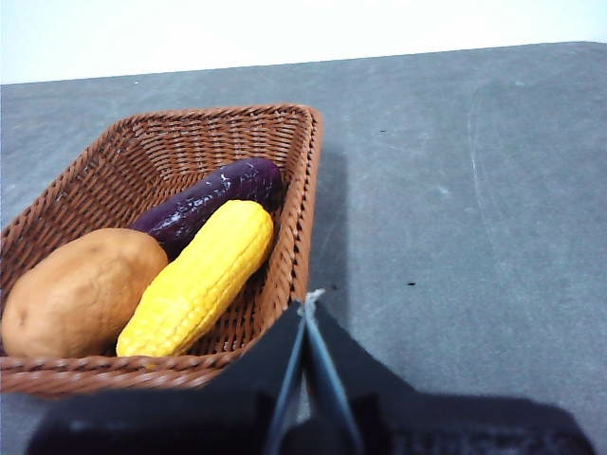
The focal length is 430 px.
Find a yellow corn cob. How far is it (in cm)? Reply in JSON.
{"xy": [188, 296], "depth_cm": 23.1}
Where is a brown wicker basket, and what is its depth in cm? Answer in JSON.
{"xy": [150, 155], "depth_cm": 40.8}
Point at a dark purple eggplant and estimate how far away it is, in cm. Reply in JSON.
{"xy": [249, 179], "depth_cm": 33.0}
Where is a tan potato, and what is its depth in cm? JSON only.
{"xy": [68, 308], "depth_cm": 21.8}
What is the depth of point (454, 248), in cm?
32.0
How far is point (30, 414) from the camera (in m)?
0.237
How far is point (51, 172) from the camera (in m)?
0.468
